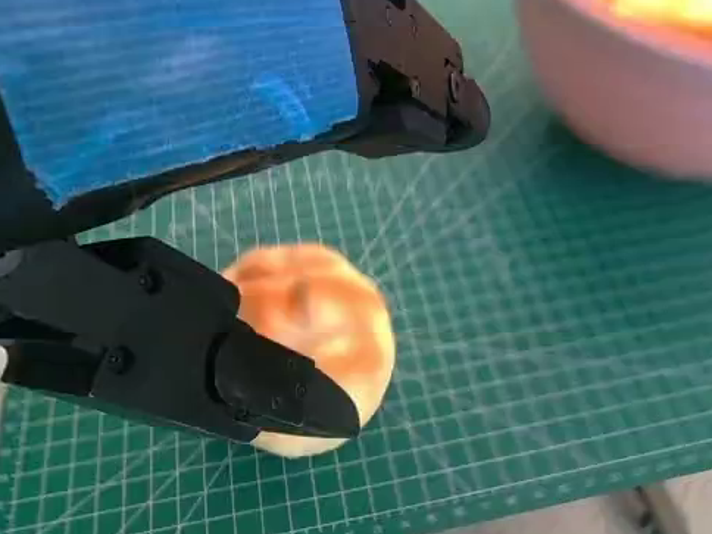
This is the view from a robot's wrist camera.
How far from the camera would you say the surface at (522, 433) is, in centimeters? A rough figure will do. 22 cm
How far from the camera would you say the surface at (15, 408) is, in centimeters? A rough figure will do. 23 cm
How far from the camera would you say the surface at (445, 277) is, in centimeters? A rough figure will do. 26 cm
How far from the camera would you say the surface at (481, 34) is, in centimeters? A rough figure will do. 37 cm
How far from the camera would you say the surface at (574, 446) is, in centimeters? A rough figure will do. 21 cm
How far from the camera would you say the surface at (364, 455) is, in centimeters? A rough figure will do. 21 cm
